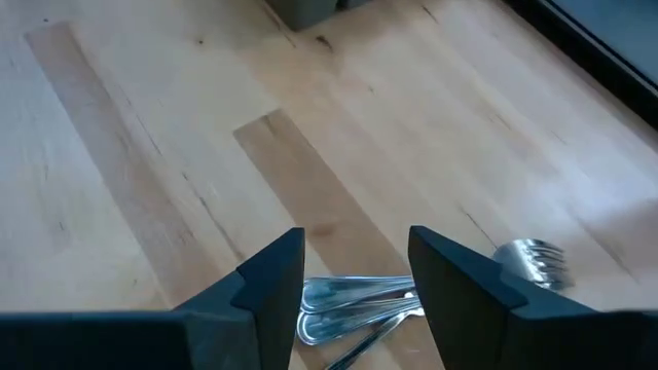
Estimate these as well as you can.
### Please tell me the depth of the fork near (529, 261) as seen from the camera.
That's 21.1 cm.

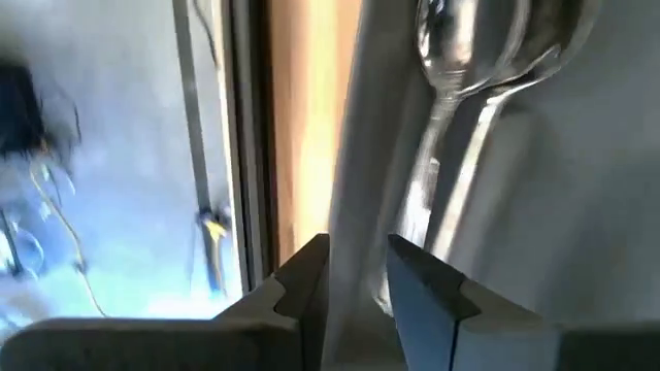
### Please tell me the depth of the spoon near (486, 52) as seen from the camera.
That's 13.2 cm.

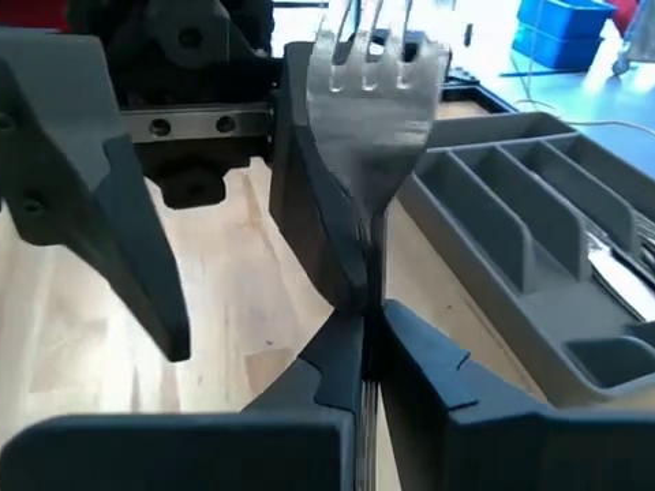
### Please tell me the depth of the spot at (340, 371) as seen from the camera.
That's 6.7 cm.

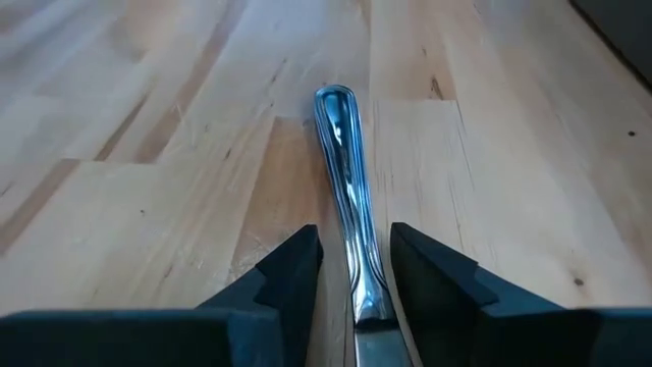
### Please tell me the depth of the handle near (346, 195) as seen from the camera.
That's 10.2 cm.

